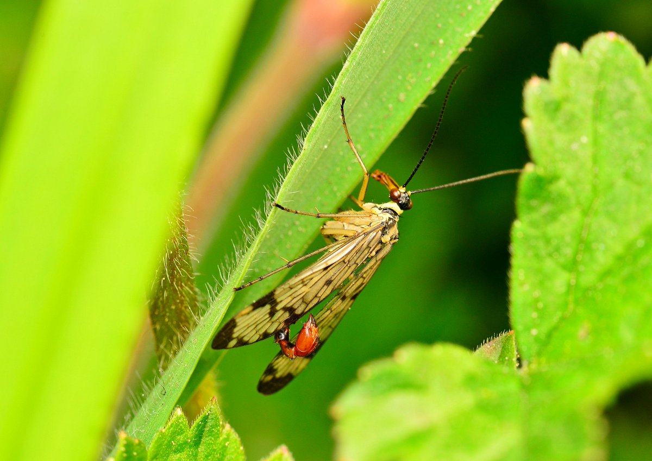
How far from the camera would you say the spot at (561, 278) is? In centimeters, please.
approximately 4.0 centimetres
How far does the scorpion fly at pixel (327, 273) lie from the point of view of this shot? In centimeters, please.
approximately 5.6 centimetres
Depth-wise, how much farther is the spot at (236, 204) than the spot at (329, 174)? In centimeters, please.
approximately 2.5 centimetres
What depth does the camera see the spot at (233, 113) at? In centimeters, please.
approximately 7.3 centimetres
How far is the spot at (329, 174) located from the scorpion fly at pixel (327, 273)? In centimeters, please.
approximately 0.9 centimetres
